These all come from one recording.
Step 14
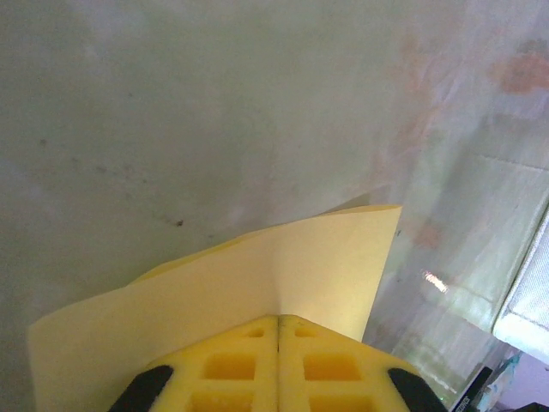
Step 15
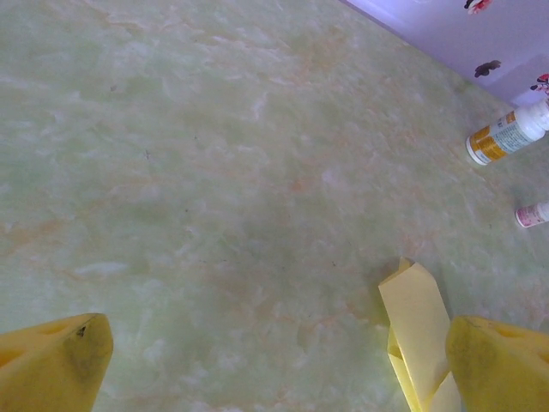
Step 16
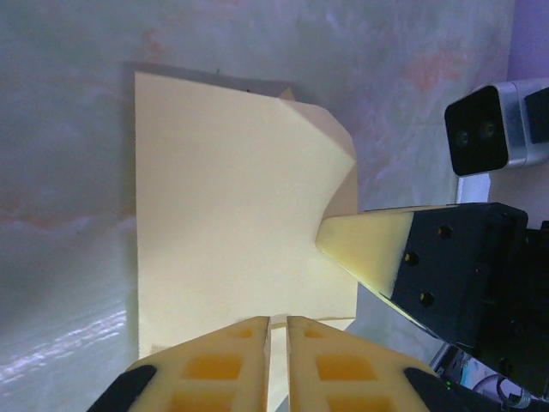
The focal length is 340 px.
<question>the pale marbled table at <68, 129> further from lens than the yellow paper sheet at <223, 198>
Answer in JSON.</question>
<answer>{"estimate": false}</answer>
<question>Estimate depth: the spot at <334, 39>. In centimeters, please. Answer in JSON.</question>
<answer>{"estimate_cm": 18.3}</answer>
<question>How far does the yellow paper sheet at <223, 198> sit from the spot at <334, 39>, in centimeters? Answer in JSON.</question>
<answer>{"estimate_cm": 11.3}</answer>
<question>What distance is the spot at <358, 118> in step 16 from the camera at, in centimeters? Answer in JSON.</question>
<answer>{"estimate_cm": 21.1}</answer>
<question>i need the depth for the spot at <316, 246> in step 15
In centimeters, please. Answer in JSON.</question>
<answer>{"estimate_cm": 30.1}</answer>
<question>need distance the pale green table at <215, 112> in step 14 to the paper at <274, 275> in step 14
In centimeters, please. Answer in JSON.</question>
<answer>{"estimate_cm": 4.3}</answer>
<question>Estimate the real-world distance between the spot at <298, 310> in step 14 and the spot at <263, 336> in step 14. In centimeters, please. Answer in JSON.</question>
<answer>{"estimate_cm": 2.1}</answer>
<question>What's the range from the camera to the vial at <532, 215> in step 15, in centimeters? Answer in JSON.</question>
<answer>{"estimate_cm": 47.8}</answer>
